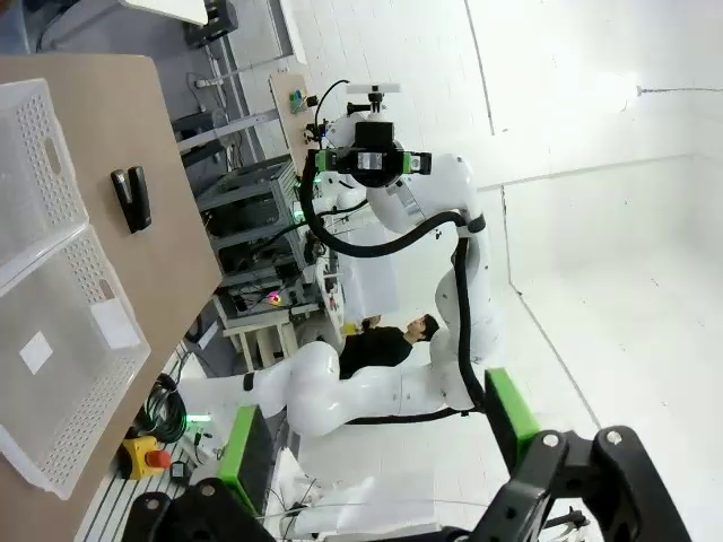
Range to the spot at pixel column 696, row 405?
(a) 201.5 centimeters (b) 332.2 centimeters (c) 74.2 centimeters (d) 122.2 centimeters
a

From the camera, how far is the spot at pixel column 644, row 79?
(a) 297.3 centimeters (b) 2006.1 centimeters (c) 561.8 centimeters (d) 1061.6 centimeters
a

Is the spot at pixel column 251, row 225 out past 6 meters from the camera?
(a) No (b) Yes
a

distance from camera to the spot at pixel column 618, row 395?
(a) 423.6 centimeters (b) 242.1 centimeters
b

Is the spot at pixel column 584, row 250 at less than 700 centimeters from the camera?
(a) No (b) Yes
b

